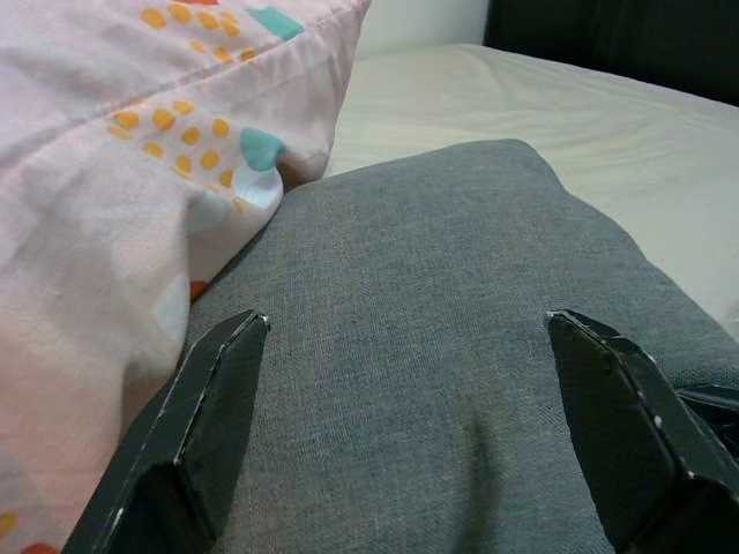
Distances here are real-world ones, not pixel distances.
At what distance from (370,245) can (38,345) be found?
0.130 metres

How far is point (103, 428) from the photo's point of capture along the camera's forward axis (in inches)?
3.63

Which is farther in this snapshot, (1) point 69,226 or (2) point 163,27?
(2) point 163,27

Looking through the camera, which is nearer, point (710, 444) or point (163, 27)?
point (710, 444)

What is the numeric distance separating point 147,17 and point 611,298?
0.212 metres

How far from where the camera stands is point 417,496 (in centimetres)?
14.1

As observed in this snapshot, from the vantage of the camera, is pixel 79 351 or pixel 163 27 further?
pixel 163 27

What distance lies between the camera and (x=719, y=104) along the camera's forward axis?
82.3 centimetres

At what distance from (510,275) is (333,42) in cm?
22.4

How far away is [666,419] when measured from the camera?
7.1 centimetres

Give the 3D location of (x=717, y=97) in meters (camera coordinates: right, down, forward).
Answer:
(0.632, -0.329, 0.873)

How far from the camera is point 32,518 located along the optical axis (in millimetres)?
79

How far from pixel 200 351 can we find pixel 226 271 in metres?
0.107

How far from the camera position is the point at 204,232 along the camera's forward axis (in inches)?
6.02

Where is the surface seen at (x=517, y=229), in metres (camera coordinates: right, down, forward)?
(0.066, -0.022, 0.218)

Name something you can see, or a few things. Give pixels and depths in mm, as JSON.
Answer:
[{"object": "grey cloth", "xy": [427, 301], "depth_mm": 178}]

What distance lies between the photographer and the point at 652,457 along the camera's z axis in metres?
0.069

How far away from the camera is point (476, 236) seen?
20.8 centimetres
